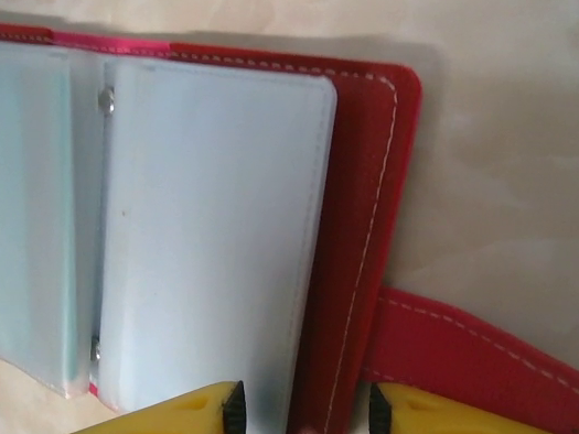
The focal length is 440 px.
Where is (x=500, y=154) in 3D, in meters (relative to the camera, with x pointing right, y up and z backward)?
(0.037, 0.011, -0.075)

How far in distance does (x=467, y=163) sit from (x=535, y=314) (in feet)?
0.098

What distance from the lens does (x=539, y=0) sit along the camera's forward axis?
0.070 metres

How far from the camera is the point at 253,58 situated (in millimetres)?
94

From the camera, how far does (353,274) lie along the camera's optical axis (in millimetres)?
86

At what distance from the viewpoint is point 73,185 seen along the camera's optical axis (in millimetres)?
113

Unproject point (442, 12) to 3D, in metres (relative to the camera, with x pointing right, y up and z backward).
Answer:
(0.027, 0.036, -0.077)

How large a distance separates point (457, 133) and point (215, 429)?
0.067 m

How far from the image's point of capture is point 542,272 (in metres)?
0.074

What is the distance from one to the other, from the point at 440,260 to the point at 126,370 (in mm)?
87

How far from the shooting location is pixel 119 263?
0.112 metres

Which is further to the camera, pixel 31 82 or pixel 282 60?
pixel 31 82

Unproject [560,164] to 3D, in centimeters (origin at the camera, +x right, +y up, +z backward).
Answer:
(4.5, 0.9, -7.1)

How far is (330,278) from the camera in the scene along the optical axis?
0.088 metres

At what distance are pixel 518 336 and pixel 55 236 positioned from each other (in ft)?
0.374

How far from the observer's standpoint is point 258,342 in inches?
3.61

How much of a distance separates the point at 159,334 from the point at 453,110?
0.084 m

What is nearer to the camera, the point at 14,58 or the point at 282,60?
the point at 282,60

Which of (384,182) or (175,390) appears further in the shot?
(175,390)

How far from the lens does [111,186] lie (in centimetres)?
11.0
